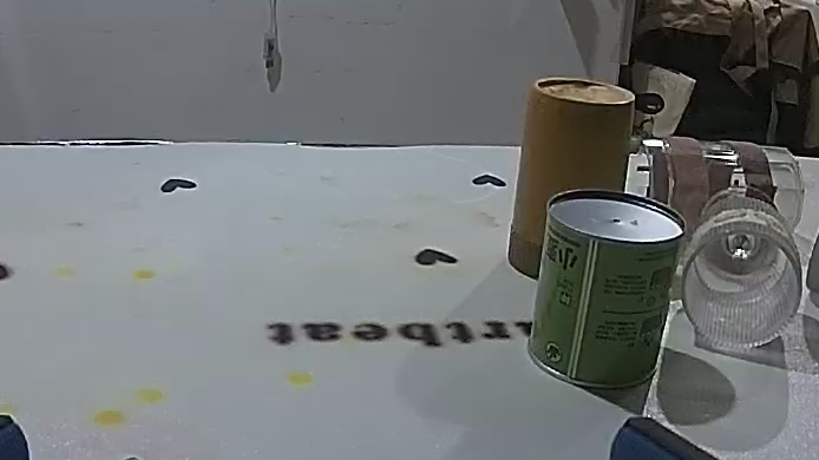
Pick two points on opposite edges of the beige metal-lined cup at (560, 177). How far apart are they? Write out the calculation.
True size ≈ 6.8 cm
Endpoints: (517, 172), (623, 186)
Size in pixels = √((623 − 517)² + (186 − 172)²) = 107 px
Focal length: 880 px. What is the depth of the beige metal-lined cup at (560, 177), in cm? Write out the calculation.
Distance = focal length × true size ÷ size in pixels = 880 × 6.8 ÷ 107 = 55.9 cm
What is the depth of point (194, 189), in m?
0.682
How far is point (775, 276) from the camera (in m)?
0.459
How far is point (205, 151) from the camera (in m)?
0.769
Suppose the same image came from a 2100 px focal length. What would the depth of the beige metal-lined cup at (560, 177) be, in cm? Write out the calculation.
Distance = focal length × true size ÷ size in pixels = 2100 × 6.8 ÷ 107 = 133.5 cm
